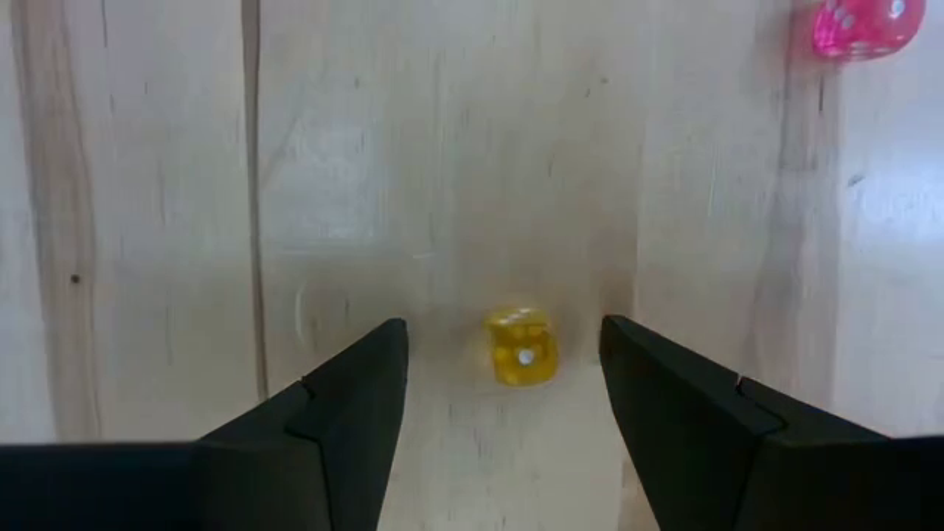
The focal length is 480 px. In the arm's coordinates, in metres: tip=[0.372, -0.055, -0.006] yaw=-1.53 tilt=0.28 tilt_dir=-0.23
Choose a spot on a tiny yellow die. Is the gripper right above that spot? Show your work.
Tiny yellow die: at (518, 347)
Going straight down, the gripper lands at: (515, 342)
Gap right in the picture: about 0.000 m
Gap up in the picture: about -0.001 m
Picture right, in the arm's axes = (cos(yaw), sin(yaw)) = (cos(-1.53), sin(-1.53)) = (0.041, -0.999)
Picture up, in the arm's axes = (-sin(yaw), cos(yaw)) = (0.999, 0.041)
Move = gap right * picture right + gap up * picture up = 0.000 * (0.041, -0.999) + (-0.001) * (0.999, 0.041) = (-0.001, 0.000) m
New position = tip + move = (0.372, -0.055) + (-0.001, 0.000) = (0.371, -0.055) m
Distance to move = sqrt((-0.001)^2 + 0.000^2) = 0.001 m
Lined up (within 0.02 m)? 0.001 < 0.02, so yes
